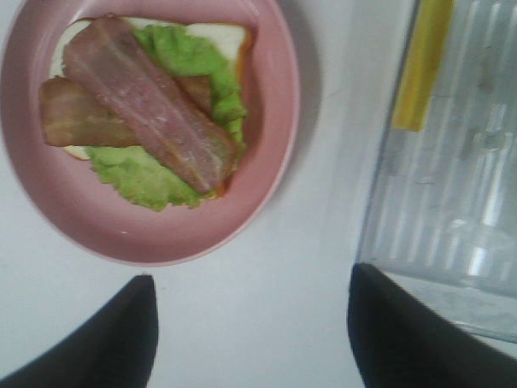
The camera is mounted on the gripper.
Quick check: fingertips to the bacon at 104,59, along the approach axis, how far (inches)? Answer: around 7.1 inches
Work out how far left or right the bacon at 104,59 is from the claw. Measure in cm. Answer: left 8.3 centimeters
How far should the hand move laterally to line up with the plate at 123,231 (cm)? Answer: left 8.3 centimeters
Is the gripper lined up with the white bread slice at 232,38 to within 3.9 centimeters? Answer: no
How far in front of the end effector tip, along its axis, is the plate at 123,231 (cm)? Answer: around 17.7 centimeters
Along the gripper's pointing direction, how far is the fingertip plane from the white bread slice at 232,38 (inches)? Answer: around 6.8 inches
